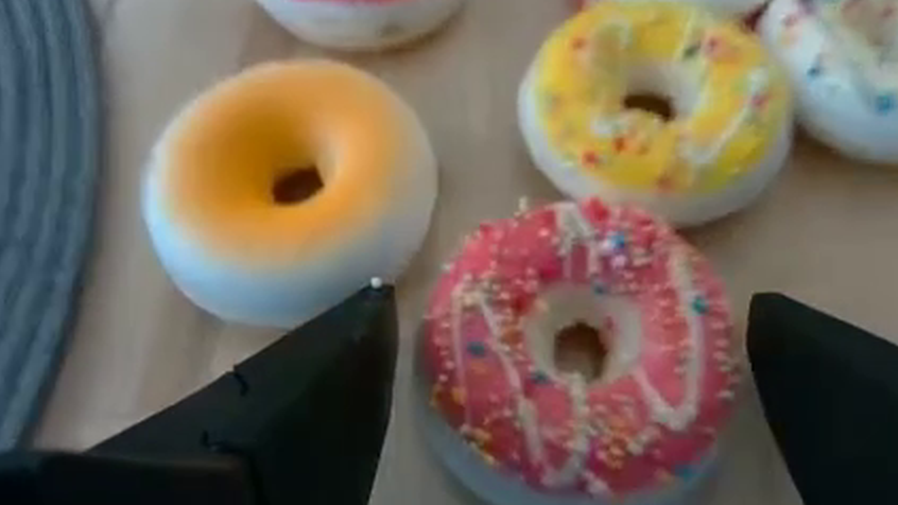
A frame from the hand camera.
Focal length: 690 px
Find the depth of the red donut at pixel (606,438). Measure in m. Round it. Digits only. 0.09
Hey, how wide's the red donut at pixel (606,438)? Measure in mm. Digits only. 45
